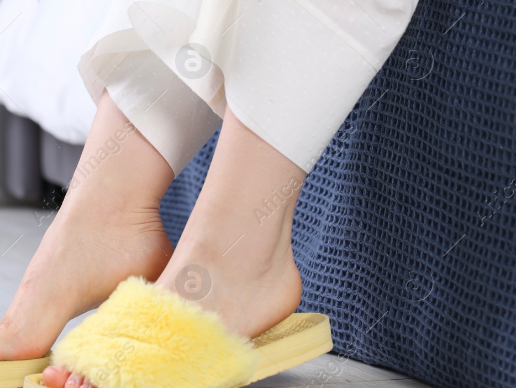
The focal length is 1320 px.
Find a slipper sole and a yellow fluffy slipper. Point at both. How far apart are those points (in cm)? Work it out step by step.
Slipper sole: at (272, 361), depth ≈ 105.2 cm
Yellow fluffy slipper: at (168, 355), depth ≈ 99.5 cm
Offset in the image plane ≈ 8.7 cm
Depth offset = 105.2 − 99.5 = 5.7 cm
Total distance = √(offset in the image plane² + depth offset²) = √(8.7² + 5.7²) = 10.4 cm
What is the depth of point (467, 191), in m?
1.061
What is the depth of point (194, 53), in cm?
106.9
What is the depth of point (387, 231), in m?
1.139
